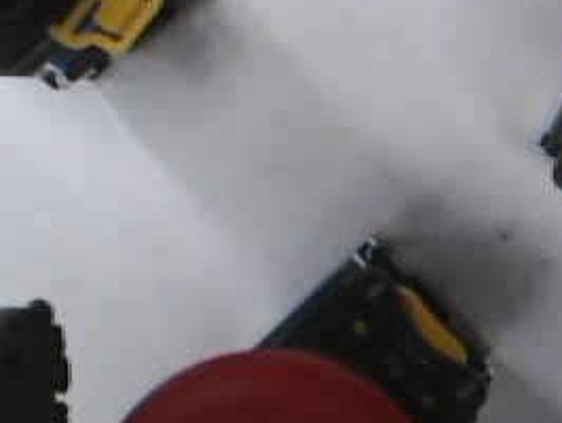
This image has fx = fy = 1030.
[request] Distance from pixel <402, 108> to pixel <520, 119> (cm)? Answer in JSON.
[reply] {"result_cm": 2.0}
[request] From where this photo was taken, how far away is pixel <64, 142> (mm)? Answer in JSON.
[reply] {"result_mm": 191}
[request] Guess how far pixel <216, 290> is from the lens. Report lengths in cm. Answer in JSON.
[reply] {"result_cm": 18.7}
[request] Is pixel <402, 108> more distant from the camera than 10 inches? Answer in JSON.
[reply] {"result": false}
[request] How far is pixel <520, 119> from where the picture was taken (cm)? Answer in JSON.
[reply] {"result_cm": 17.2}
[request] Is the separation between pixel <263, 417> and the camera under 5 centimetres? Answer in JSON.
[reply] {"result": false}
